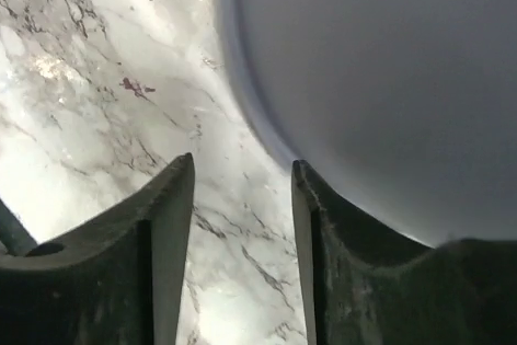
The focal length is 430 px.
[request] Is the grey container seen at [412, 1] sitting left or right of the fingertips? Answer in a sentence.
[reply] The grey container seen at [412, 1] is positioned to the gripper's right.
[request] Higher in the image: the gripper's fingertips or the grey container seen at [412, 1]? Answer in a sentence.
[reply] In the image, the grey container seen at [412, 1] appears higher than the gripper's fingertips.
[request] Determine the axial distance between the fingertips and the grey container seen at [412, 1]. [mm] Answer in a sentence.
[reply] Looking down the gripper's axis, the fingertips are behind the grey container seen at [412, 1] by 77 mm.
